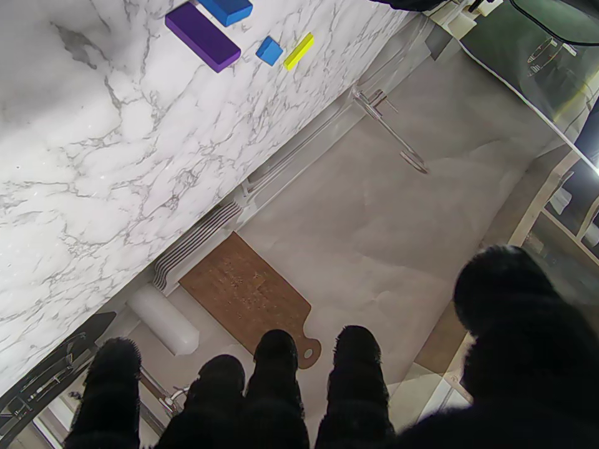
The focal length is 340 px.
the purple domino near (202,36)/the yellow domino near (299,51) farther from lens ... The yellow domino
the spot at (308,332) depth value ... 71.5 cm
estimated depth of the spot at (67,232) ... 28.1 cm
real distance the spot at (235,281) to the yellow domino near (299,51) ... 46.1 cm
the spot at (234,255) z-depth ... 72.5 cm
